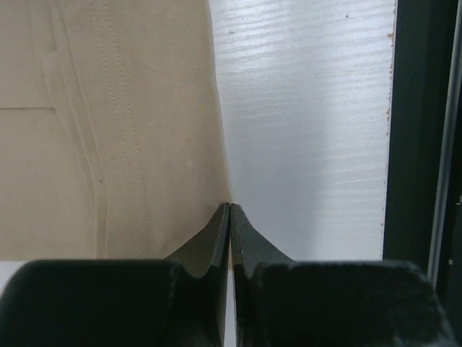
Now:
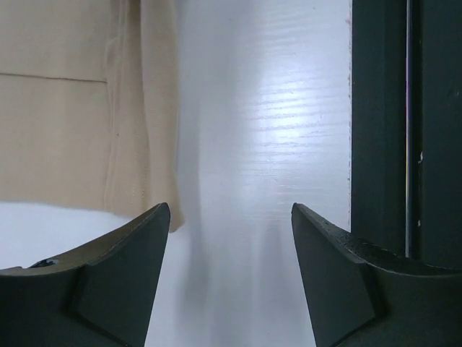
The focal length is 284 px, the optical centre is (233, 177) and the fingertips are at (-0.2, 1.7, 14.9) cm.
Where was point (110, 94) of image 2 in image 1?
[68, 124]
